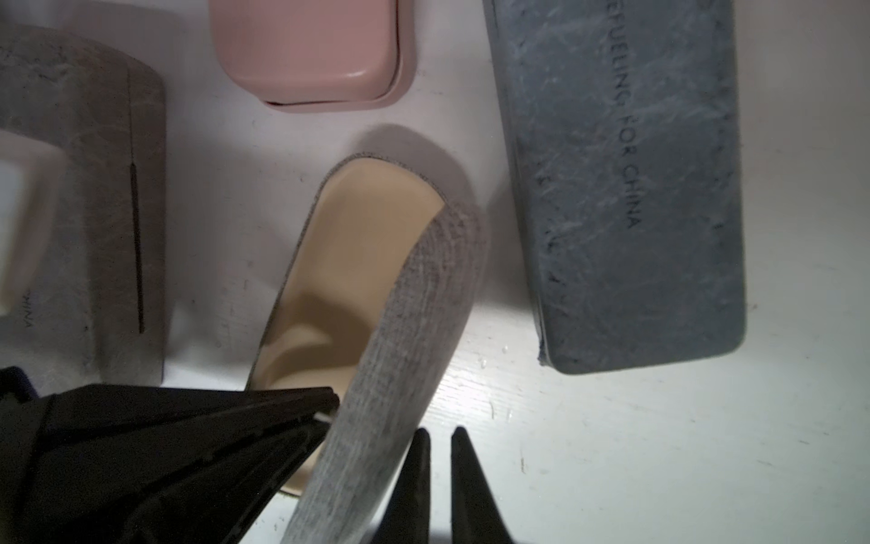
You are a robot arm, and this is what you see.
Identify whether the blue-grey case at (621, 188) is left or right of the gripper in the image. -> Easy: right.
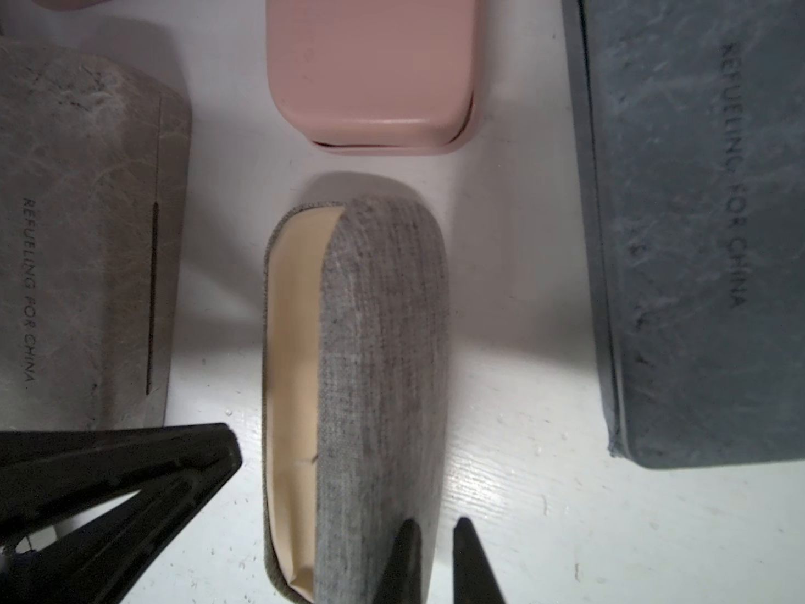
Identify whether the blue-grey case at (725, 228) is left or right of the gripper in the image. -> Easy: right.
